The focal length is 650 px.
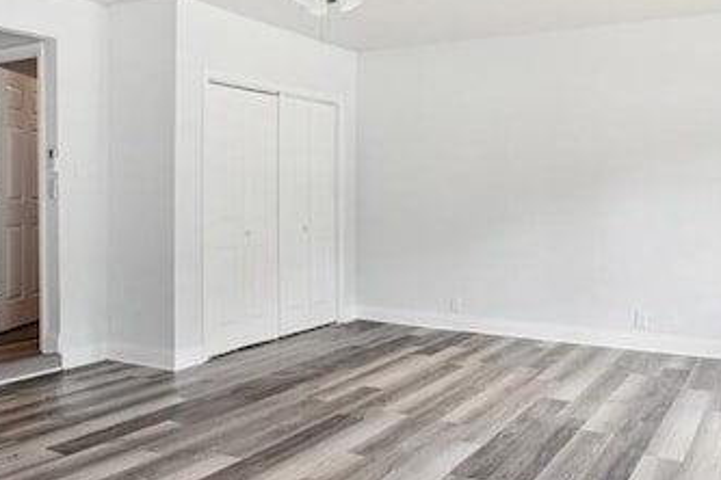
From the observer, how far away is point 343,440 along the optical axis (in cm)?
341

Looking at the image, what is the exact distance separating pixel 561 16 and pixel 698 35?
1.06m

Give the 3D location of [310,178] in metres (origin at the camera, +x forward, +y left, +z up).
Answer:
(6.10, 0.42, 0.57)

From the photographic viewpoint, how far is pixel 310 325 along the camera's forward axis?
617 centimetres

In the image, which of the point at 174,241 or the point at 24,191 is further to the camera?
the point at 24,191

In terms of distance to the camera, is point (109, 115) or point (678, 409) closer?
point (678, 409)

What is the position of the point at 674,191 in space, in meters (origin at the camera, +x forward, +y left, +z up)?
(4.75, -2.44, 0.38)

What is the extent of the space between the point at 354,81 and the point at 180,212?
7.79 feet

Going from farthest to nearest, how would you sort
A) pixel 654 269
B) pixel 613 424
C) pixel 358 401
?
1. pixel 654 269
2. pixel 358 401
3. pixel 613 424

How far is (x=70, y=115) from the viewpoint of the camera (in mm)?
5060

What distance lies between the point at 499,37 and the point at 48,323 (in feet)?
13.6

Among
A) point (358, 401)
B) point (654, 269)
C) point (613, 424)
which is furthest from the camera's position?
point (654, 269)

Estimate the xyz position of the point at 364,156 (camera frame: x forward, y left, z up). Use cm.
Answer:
(646, -7, 83)

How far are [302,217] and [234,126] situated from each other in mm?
1083

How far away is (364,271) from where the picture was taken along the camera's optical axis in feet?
21.4

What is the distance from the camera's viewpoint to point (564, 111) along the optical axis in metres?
5.24

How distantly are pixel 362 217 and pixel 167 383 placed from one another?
101 inches

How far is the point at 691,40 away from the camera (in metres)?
4.62

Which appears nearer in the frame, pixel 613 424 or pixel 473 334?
pixel 613 424

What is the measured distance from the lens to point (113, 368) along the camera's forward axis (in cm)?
501

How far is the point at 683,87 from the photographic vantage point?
184 inches

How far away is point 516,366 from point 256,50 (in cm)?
322

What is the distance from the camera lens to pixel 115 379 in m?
4.72
